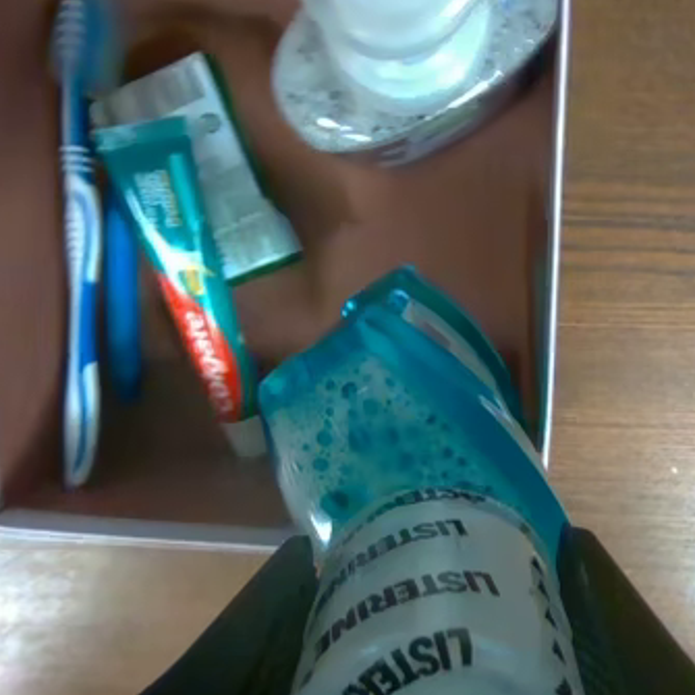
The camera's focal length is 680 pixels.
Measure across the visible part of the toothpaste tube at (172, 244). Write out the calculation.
Physical span ~ 12.1 cm
Endpoints: (138, 124), (222, 420)
Apparent span = sqrt((222 - 138)**2 + (420 - 124)**2) = 308 px
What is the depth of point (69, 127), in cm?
24.5
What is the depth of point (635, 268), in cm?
28.8
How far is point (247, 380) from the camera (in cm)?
27.9
